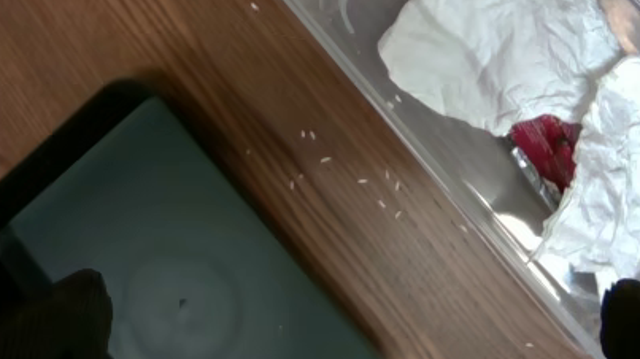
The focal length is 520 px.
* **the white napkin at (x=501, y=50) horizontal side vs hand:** right
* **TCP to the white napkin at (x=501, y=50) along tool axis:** 0.222 metres
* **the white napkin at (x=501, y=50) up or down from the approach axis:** down
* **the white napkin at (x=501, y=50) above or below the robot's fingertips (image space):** above
